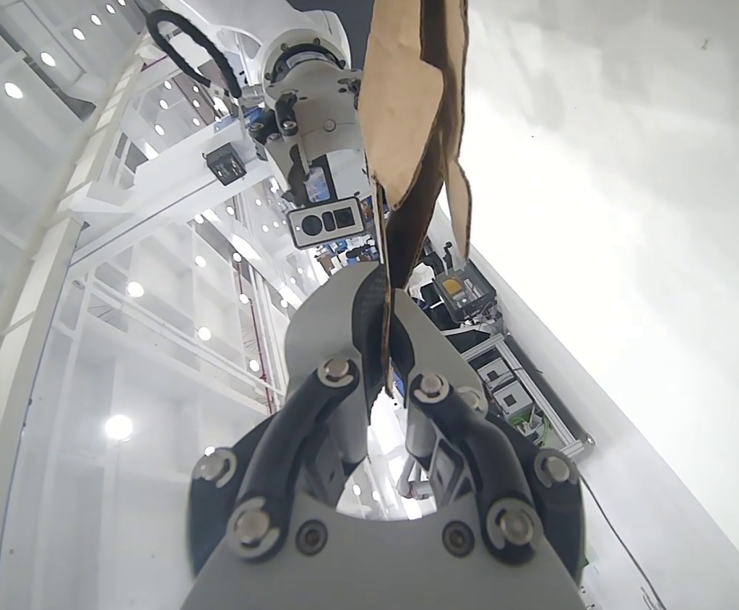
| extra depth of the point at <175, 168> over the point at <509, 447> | 17.0 feet |
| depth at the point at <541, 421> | 9.3 feet |
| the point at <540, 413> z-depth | 9.4 feet |
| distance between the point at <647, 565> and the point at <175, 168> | 24.0 feet |
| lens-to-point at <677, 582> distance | 7.1 feet |
